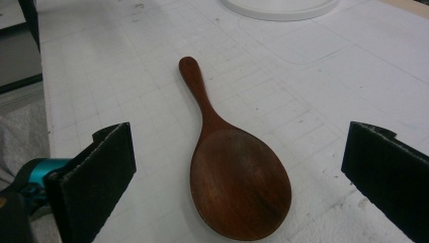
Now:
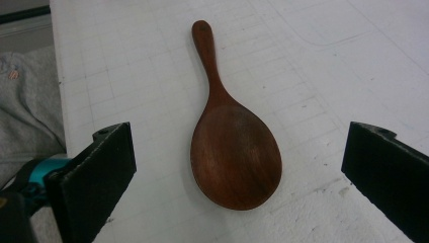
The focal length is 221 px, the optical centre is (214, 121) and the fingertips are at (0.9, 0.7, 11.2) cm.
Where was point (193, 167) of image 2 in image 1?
[195, 199]
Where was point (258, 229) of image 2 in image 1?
out of view
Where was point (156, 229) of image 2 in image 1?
out of view
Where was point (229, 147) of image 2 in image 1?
[230, 172]
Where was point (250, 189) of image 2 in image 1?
[261, 215]
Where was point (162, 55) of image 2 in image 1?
[152, 92]
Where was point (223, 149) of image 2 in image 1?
[224, 175]
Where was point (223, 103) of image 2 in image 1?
[218, 129]
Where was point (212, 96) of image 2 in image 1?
[205, 123]
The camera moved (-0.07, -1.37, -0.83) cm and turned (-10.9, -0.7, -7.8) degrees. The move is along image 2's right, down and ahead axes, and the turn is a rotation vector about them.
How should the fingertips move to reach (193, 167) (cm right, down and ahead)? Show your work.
In image 1: (195, 199)
Lens distortion: small
Corrected for the turn = (195, 199) rotated by (10.9, 0.7, 7.8) degrees = (191, 151)
Parallax in y = 151 - 167 = -16 px
Pixels from centre = 151 - 121 = 30 px
Depth = (focal length · move down - pixels from centre · move ahead) / parallax = (221 · (-1.37) - 30 · (-0.83)) / (-16) = (-302.77 - (-24.9)) / (-16) = -277.87 / (-16) = 17.4 cm
Right of the camera = (x - centre x) · depth / focal length = (193 - 214) · 17.4 / 221 = -1.7 cm
Down from the camera = (y - centre y) · depth / focal length = (167 - 121) · 17.4 / 221 = 3.6 cm
From the fingertips = (right, down, depth) - fingertips = (-1.7, 3.6, 17.4) - (0.9, 0.7, 11.2) = (-2.6, 2.9, 6.2) cm
Would closing now pinch that exact spot? no
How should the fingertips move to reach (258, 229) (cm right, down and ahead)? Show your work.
In image 1: out of view, so can't triangulate
Depth by eye ≈ 16.9 cm
Right of the camera = (x - centre x) · depth / focal length = (258 - 214) · 16.9 / 221 = 3.4 cm
Down from the camera = (y - centre y) · depth / focal length = (229 - 121) · 16.9 / 221 = 8.3 cm
From the fingertips = (right, down, depth) - fingertips = (3.4, 8.3, 16.9) - (0.9, 0.7, 11.2) = (2.5, 7.6, 5.7) cm
Would closing now pinch that exact spot? no
